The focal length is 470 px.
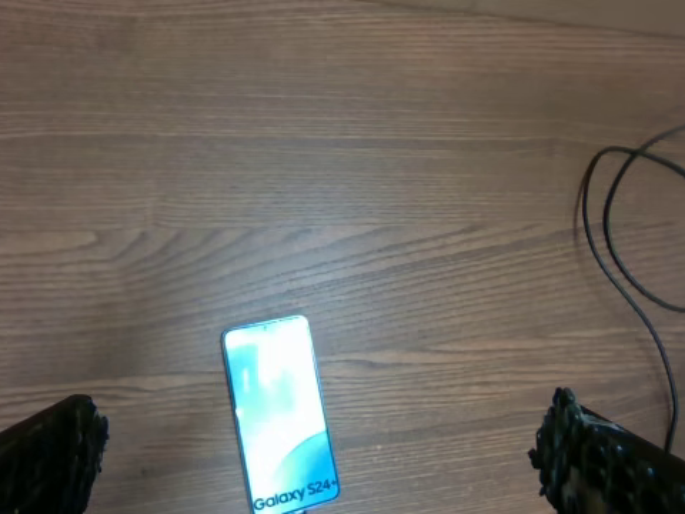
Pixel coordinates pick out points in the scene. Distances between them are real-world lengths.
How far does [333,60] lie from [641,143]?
1.296ft

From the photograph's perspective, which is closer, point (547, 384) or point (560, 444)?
point (560, 444)

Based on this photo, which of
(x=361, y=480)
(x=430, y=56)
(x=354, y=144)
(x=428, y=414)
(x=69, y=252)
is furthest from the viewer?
(x=430, y=56)

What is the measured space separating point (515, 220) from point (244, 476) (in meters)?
0.368

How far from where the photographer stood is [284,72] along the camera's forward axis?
0.464 meters

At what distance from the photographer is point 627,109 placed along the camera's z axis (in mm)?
583

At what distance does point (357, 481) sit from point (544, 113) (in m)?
0.449

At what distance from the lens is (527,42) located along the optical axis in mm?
560

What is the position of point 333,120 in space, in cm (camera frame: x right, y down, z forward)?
(-1.0, -13.7, 46.8)

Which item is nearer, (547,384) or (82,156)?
(82,156)

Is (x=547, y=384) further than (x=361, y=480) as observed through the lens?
Yes

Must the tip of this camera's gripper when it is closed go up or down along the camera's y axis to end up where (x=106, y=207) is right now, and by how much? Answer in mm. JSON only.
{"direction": "up", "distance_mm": 76}

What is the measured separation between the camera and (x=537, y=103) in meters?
0.545

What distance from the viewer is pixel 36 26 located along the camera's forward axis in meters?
0.405

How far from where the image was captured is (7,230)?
36.7 cm

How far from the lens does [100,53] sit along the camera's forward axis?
1.365 feet

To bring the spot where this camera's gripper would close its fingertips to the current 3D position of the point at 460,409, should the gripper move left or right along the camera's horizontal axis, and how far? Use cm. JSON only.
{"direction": "right", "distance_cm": 11.6}

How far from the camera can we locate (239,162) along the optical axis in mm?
433

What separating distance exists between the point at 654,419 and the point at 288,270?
0.425 meters

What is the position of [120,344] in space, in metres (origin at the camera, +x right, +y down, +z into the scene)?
(-0.183, 0.072, 0.375)

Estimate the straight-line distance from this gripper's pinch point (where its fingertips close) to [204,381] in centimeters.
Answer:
32.1

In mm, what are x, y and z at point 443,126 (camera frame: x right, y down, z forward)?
(108, -141, 503)

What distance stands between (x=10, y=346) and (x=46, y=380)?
0.126 feet

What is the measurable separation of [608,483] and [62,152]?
0.443m

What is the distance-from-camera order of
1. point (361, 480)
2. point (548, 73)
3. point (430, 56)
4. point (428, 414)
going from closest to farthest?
point (361, 480), point (428, 414), point (430, 56), point (548, 73)

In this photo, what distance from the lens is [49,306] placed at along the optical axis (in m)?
0.365

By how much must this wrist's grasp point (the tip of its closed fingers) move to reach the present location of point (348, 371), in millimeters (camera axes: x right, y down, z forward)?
(9, 71, 328)
